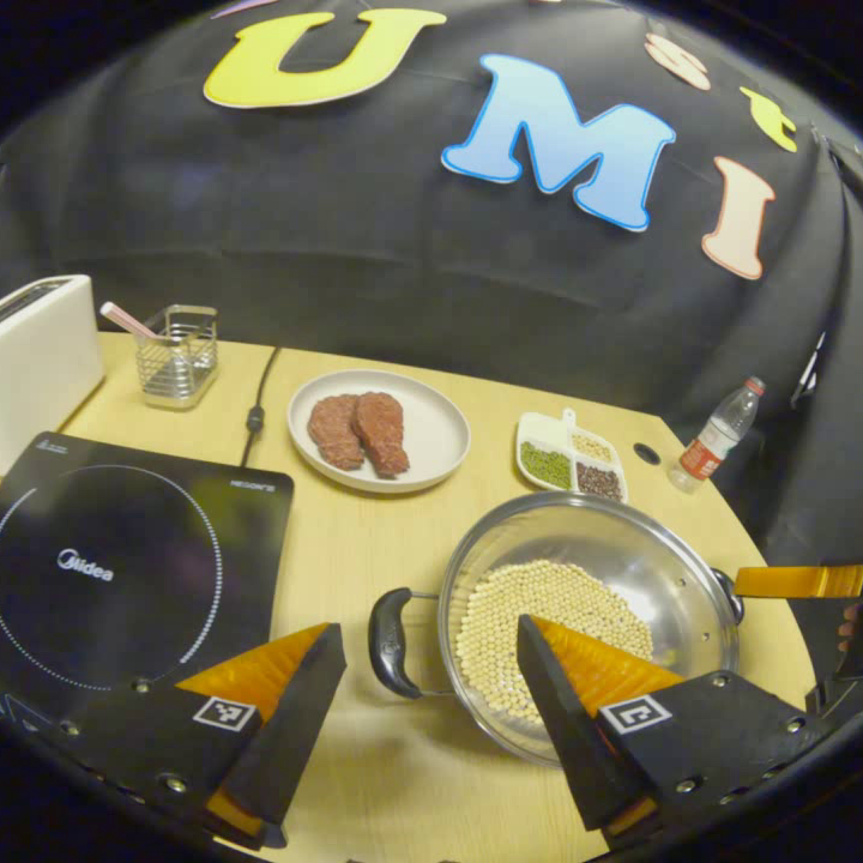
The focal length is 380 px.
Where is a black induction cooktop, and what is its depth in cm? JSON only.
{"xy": [126, 555], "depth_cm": 20.0}
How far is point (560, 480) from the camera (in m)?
0.458
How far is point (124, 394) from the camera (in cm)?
39.2
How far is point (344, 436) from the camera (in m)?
0.413
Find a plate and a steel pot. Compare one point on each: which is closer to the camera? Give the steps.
Plate: pixel (435, 445), depth ≈ 45.8 cm
Steel pot: pixel (562, 525), depth ≈ 33.1 cm
Depths: 33.1 < 45.8
Closer: steel pot
